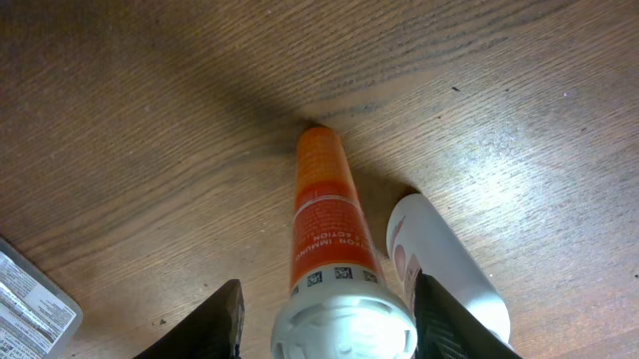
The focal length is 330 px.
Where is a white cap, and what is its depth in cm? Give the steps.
Location: (344, 320)
Edges: (277, 319), (411, 319)
Span in pixels = 411 − 277 = 134 px
Actual span ≈ 3.0 cm
Distance = focal length × actual span ÷ span in pixels = 330 × 3.0 ÷ 134 = 7.4 cm
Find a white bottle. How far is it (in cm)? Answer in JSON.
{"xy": [424, 245], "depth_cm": 16.7}
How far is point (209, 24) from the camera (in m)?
0.166
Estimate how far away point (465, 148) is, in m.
0.201
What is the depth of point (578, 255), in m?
0.242
